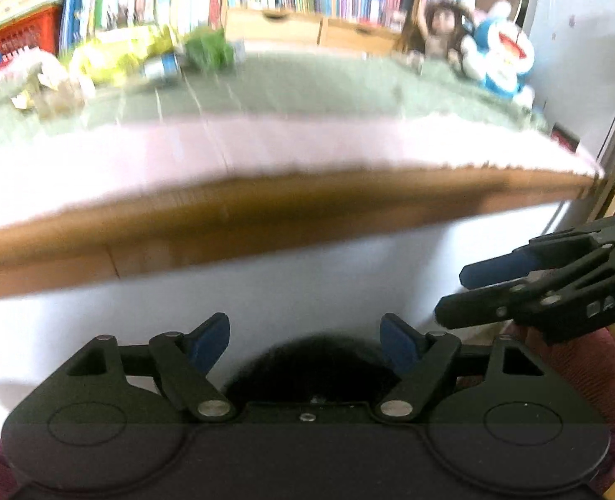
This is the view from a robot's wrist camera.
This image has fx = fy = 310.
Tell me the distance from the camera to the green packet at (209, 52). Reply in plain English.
Maybe 25.7 centimeters.
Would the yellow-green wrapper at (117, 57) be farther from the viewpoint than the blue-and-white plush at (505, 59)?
no
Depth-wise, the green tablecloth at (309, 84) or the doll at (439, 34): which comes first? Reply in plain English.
The green tablecloth is closer.
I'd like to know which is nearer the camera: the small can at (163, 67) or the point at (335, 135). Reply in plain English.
Closer: the point at (335, 135)
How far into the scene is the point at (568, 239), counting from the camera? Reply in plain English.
Depth: 15.5 centimeters.
